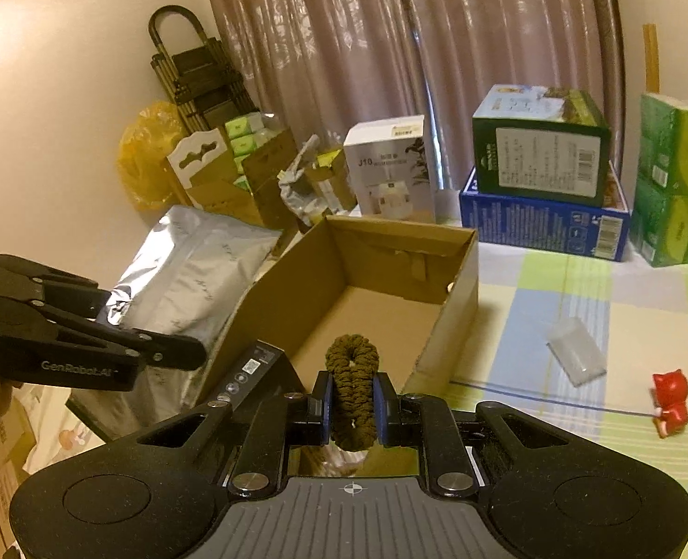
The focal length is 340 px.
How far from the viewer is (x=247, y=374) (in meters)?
0.354

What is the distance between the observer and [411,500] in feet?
0.166

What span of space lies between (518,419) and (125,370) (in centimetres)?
15.4

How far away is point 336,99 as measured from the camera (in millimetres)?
1561

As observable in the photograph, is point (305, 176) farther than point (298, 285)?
Yes

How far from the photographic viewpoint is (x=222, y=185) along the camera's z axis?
116.7 cm

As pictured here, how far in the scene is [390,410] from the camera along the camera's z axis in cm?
9.6

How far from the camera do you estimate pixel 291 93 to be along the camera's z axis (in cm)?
163.3

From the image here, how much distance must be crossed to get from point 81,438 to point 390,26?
6.298ft

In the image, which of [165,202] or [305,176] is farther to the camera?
[165,202]

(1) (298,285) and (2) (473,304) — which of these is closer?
(2) (473,304)

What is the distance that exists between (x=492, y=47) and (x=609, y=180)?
1.001 metres

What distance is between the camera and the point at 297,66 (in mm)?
1517

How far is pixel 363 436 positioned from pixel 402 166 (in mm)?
506

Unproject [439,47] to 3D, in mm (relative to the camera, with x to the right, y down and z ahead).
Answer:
(386, -971, 1177)

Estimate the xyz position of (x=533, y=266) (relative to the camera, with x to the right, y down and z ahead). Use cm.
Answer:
(29.1, -2.3, 48.0)

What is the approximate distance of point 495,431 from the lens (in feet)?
0.231
